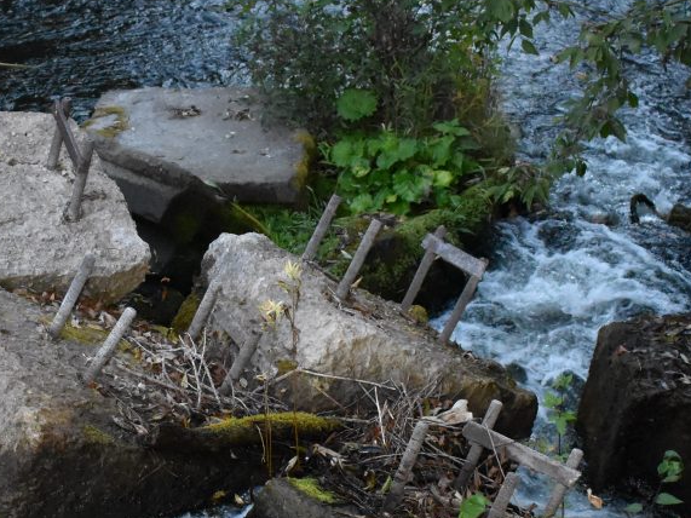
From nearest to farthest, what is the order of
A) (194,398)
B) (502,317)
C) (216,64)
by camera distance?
1. (194,398)
2. (502,317)
3. (216,64)

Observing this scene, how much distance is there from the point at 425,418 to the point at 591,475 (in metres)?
1.28

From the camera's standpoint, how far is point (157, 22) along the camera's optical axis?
994cm

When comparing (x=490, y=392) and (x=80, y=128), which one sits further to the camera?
(x=80, y=128)

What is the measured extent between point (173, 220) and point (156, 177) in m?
0.29

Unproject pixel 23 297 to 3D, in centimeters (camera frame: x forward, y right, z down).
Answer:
(524, -148, 17)

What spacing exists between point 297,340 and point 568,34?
567 cm

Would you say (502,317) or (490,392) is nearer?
(490,392)

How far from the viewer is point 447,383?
199 inches

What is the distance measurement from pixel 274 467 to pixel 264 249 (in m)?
1.16

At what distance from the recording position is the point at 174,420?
4.62 m

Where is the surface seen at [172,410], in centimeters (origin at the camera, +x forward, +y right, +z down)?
(470, -71, 62)

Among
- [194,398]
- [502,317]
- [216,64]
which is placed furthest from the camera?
[216,64]

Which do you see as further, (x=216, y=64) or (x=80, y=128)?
(x=216, y=64)

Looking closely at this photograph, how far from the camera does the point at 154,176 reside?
6928 millimetres

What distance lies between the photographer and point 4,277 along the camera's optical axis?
17.3 ft

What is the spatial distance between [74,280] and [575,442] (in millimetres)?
2591

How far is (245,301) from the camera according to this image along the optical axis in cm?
541

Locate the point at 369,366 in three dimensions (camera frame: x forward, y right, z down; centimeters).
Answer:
(508, 10, 47)

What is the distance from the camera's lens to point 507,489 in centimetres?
407

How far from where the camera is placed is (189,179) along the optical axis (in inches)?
270

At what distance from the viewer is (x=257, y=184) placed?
695cm

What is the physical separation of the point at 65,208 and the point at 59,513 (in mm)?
1897
